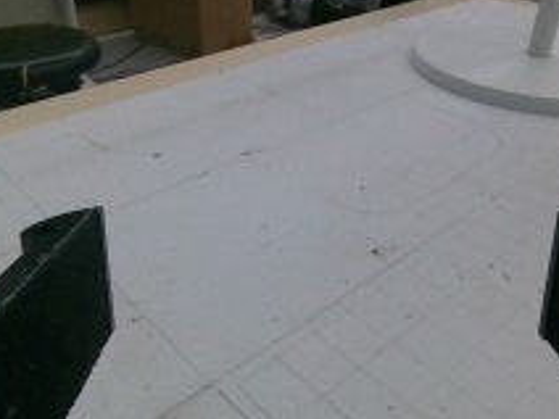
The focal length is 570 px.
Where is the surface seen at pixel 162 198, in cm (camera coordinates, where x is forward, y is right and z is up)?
(31.4, -6.4, 0.6)

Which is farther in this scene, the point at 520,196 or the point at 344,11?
the point at 344,11

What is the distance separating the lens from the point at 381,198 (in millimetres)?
315

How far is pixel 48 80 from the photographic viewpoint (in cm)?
111.7

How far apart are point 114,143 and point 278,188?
0.388ft

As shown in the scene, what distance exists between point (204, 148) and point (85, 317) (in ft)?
0.914

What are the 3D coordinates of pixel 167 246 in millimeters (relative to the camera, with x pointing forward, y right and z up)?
(278, -54, -18)

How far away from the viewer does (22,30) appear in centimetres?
126.3

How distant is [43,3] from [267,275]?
1920mm

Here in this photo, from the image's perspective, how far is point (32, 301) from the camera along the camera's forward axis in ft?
0.244

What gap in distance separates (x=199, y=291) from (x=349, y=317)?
0.066 m

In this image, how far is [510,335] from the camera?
0.230 metres

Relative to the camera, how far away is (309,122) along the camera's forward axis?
15.62 inches

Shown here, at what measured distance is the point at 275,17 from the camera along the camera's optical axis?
102.30 inches

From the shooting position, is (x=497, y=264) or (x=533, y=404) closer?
(x=533, y=404)

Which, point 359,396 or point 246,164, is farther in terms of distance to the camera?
point 246,164

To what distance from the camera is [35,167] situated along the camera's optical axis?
343 mm

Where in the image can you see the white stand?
(557, 77)
